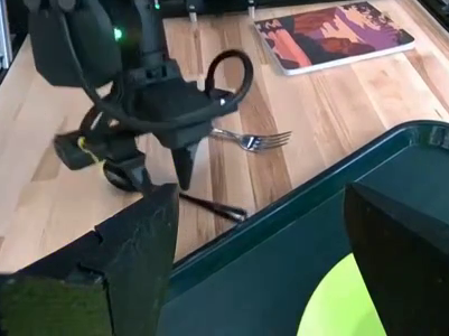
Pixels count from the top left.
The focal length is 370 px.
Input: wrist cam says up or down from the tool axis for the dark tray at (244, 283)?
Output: Shift down, then it points at the dark tray.
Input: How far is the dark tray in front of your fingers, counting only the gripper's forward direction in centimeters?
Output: I'd say 16.9 centimeters.
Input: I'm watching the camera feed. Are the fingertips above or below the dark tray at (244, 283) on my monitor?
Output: In the photo, the fingertips are above the dark tray at (244, 283).
